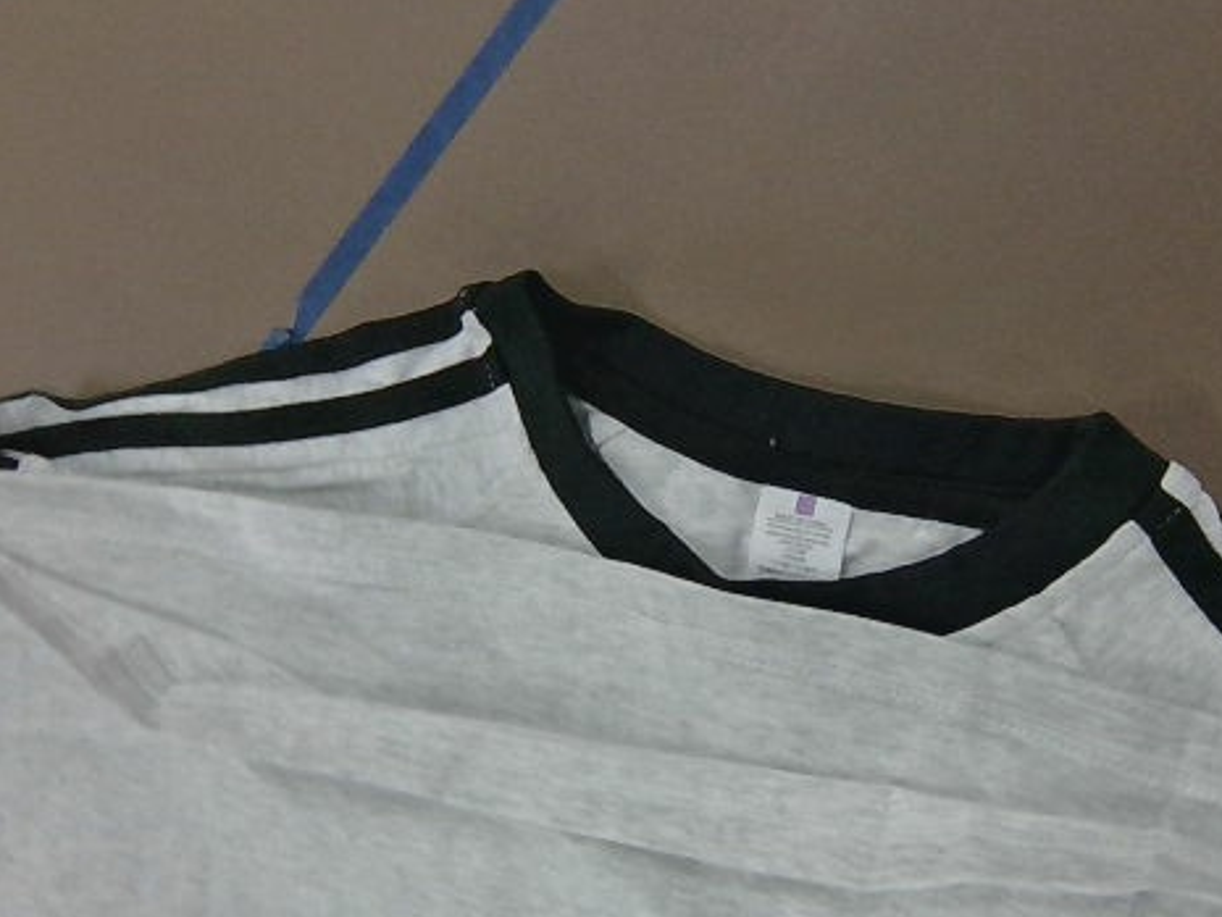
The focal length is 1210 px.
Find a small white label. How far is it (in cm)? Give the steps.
Position in the image: (800, 529)
Endpoints: (752, 529), (842, 546)
Size in pixels = sqrt((842 - 752)**2 + (546 - 529)**2) = 92 px
Physical size ~ 2.5 cm
Distance = focal length * physical size / size in pixels = 1210 * 2.5 / 92 = 32.9 cm
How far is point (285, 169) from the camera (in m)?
0.37
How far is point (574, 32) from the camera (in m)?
0.34
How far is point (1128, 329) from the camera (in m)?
0.30
